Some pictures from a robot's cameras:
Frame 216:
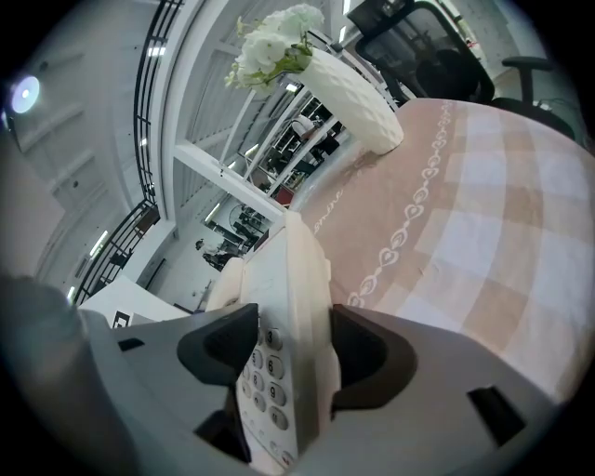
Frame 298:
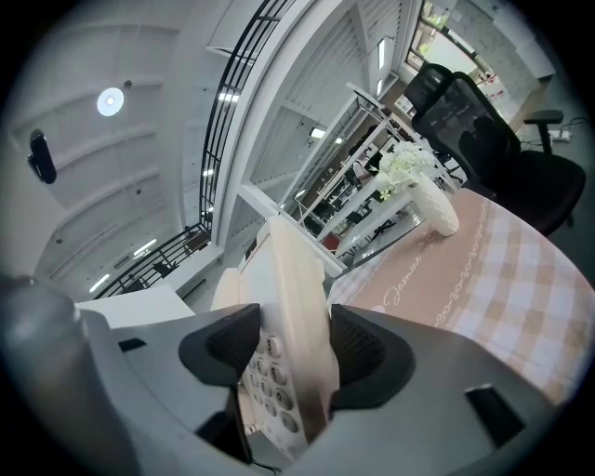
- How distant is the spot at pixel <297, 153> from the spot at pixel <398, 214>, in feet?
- 9.7 ft.
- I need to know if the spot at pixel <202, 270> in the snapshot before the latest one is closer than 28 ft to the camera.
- Yes.
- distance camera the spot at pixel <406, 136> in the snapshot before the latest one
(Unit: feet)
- 0.5 ft.
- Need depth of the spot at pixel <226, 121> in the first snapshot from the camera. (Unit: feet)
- 8.6 ft.
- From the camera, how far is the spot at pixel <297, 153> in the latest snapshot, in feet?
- 11.7 ft.
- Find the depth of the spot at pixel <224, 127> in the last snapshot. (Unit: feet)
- 6.7 ft.
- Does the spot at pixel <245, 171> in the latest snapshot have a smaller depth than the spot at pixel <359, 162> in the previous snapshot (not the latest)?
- No.
